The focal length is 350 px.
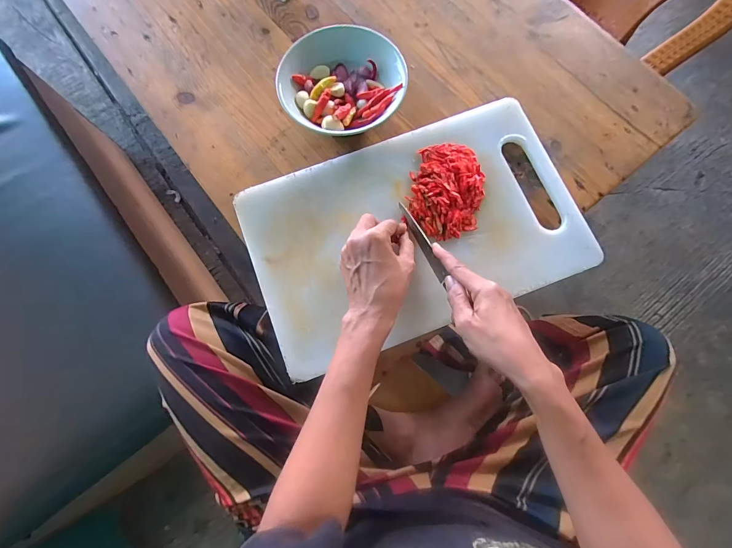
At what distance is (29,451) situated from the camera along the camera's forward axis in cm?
66.5

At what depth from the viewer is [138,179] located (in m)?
1.016

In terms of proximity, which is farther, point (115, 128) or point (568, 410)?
point (115, 128)

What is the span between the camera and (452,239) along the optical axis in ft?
1.409

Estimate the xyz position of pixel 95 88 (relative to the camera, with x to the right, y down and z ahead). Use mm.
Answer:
(-899, -615, 1166)

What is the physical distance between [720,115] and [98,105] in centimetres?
202.0

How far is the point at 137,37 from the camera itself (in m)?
0.505

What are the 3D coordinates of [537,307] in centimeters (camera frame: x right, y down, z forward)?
(53.1, 10.4, 108.8)

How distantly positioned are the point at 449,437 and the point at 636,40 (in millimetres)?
1559

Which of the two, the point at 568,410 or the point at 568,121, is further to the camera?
the point at 568,121

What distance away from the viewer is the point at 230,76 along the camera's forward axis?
493mm

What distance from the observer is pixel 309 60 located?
45.4 centimetres

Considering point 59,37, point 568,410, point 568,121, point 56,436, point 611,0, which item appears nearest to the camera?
point 568,410

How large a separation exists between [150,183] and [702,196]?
1728mm

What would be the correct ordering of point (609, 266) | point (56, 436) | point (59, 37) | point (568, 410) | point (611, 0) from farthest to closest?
point (59, 37) > point (609, 266) > point (611, 0) > point (56, 436) > point (568, 410)

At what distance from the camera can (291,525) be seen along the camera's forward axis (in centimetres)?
28.2

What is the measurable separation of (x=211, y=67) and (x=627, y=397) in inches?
28.50

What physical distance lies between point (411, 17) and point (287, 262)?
0.401 metres

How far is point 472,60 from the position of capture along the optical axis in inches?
19.44

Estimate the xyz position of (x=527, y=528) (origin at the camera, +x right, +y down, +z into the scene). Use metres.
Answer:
(0.173, 0.273, 0.377)

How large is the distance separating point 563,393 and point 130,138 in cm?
134.6

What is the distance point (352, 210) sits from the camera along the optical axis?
1.448 ft

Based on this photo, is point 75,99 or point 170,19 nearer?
point 170,19
